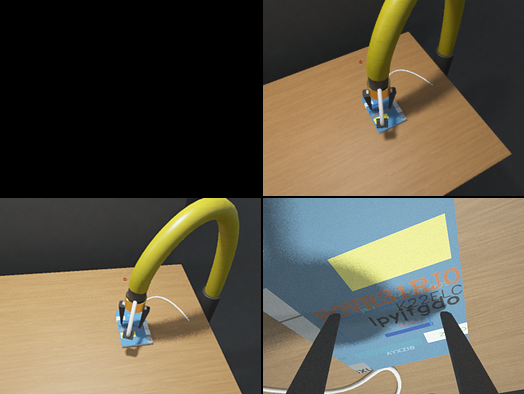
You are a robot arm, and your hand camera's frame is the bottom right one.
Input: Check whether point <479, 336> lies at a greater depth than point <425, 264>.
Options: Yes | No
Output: Yes
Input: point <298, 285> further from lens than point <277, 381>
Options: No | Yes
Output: No
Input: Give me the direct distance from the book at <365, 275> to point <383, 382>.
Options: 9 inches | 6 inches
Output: 9 inches
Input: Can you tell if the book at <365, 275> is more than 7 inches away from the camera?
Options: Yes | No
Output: No
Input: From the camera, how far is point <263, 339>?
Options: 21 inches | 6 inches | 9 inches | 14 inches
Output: 6 inches
